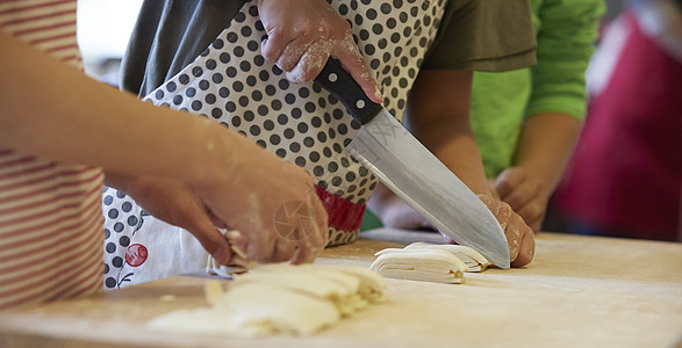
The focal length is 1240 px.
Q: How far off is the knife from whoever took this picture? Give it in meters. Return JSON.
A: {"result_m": 1.23}
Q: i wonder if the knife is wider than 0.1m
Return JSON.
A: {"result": false}
